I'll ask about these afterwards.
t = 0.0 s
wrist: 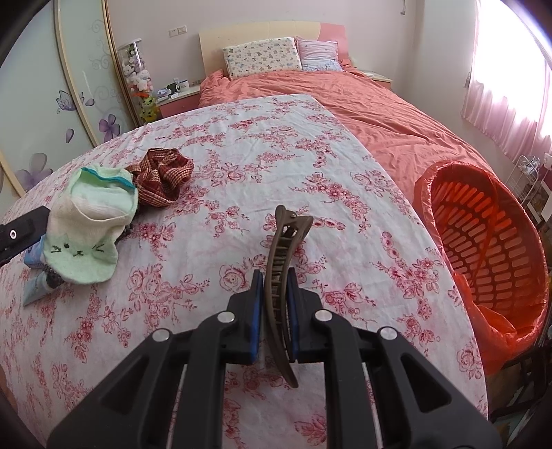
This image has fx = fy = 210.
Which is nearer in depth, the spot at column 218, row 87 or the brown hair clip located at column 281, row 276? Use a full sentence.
Depth-wise, of the spot at column 218, row 87 and the brown hair clip located at column 281, row 276, the nearer is the brown hair clip located at column 281, row 276.

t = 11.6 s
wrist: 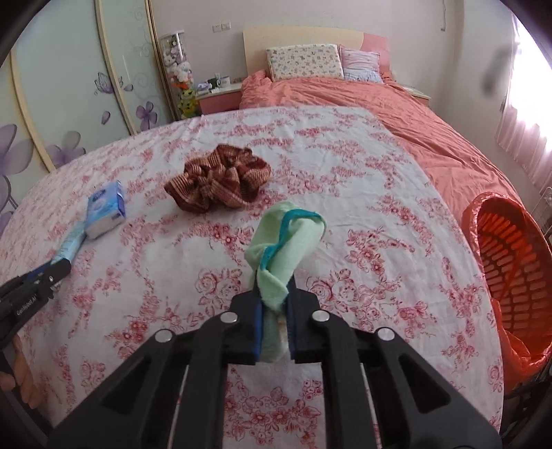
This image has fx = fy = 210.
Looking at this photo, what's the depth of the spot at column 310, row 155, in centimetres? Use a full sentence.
Relative to the camera, the spot at column 310, row 155 sits at a depth of 23.8 cm.

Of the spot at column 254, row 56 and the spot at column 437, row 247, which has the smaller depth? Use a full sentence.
Between the spot at column 254, row 56 and the spot at column 437, row 247, the one more in the foreground is the spot at column 437, row 247.

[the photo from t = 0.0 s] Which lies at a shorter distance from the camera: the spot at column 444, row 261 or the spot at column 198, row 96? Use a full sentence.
Of the spot at column 198, row 96 and the spot at column 444, row 261, the one nearer the lens is the spot at column 444, row 261.

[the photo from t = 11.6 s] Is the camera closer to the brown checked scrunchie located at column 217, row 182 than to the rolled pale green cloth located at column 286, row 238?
No.

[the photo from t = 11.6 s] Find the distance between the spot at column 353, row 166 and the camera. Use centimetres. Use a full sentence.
The spot at column 353, row 166 is at a depth of 22.0 cm.

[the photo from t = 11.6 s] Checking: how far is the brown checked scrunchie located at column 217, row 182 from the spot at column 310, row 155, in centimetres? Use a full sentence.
Going straight from the brown checked scrunchie located at column 217, row 182 to the spot at column 310, row 155 covers 12.3 cm.

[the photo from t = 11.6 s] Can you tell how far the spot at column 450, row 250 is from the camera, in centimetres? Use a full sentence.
The distance between the lens and the spot at column 450, row 250 is 14.0 cm.

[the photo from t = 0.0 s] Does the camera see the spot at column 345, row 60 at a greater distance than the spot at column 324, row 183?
Yes.

